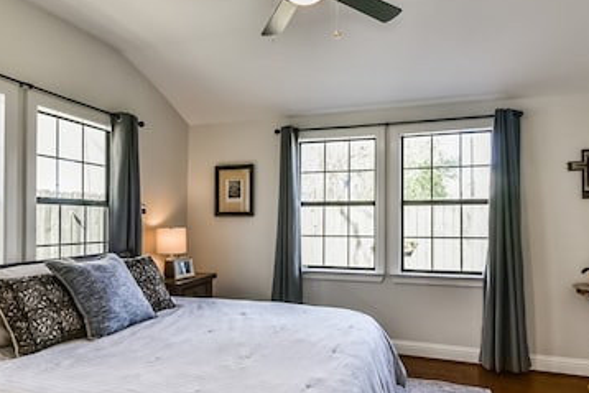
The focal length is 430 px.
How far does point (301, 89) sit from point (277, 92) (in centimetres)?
25

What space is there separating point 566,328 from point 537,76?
2133 millimetres

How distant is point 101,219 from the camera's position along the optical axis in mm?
3607

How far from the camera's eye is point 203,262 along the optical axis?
15.9 feet

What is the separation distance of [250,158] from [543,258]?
2924 mm

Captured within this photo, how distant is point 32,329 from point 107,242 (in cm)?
162

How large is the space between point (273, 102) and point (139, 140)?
4.51 ft

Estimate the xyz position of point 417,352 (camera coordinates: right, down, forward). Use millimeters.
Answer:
(1156, 1502, 4110)

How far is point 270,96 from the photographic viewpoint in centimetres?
430

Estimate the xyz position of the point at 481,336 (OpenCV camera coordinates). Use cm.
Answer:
(165, 126, 388)

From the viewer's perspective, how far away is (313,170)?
464cm

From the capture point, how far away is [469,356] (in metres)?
3.96

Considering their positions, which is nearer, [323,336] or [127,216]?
[323,336]

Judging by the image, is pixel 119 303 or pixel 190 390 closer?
pixel 190 390

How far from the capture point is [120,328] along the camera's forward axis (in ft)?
7.74

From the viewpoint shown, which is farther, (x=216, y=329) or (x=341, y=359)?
(x=216, y=329)

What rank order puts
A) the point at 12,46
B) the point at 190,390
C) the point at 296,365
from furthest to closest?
the point at 12,46
the point at 296,365
the point at 190,390

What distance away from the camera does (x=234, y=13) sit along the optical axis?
3.21 meters

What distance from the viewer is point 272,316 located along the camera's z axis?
2.75 m

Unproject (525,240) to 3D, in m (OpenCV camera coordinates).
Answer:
(2.00, 0.40, 3.87)

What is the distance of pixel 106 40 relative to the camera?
359 centimetres

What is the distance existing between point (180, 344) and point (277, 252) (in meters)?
2.26

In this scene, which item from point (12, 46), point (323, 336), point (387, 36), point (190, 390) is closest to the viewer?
point (190, 390)
